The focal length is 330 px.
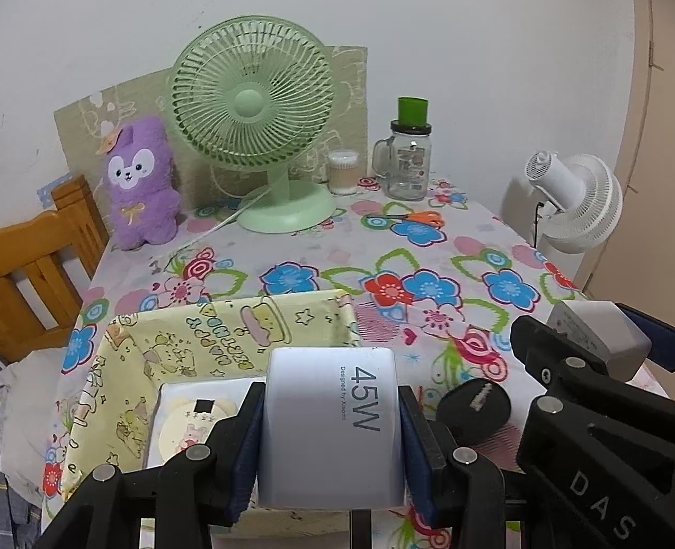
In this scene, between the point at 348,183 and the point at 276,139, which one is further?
the point at 348,183

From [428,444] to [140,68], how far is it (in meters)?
0.630

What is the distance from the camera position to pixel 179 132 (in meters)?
0.365

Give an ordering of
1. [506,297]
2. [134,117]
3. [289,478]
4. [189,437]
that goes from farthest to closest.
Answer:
[134,117]
[506,297]
[189,437]
[289,478]

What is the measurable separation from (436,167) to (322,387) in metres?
0.725

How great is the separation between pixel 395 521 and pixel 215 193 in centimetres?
59.6

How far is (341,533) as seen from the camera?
0.177 metres

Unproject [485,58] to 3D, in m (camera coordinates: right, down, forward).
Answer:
(0.335, -0.503, 0.568)

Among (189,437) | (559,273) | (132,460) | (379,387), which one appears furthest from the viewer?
(559,273)

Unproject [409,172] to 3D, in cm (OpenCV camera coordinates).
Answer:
(12.6, -17.9, 54.1)

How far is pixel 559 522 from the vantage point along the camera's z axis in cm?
4.3

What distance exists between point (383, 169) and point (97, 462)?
0.599 meters

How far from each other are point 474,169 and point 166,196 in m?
0.700

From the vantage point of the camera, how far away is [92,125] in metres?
0.416

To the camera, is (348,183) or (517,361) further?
(348,183)

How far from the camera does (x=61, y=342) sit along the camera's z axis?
0.547m

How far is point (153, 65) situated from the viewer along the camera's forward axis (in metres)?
0.408

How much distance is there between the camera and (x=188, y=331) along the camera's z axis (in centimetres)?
23.2

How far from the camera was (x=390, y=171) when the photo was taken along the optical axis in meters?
0.558

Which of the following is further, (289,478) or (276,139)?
(276,139)

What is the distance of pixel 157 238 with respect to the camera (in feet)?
1.579

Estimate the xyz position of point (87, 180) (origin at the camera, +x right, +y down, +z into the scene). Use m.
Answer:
(-0.467, -0.193, 0.466)

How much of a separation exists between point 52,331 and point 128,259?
1.318 ft
